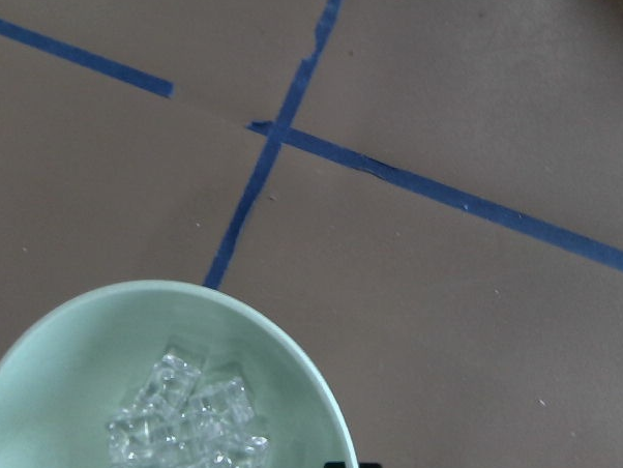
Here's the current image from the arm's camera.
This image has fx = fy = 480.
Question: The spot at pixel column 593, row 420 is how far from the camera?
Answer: about 241 mm

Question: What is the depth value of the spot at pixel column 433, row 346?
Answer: about 256 mm

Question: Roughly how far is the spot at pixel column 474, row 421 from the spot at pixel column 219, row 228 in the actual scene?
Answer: about 174 mm

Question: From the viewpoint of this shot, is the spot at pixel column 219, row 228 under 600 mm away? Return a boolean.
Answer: true

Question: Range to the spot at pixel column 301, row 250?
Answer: about 270 mm

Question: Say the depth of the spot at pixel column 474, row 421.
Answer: about 249 mm

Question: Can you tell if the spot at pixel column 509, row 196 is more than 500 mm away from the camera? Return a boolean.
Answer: false

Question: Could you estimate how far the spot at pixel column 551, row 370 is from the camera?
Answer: about 246 mm

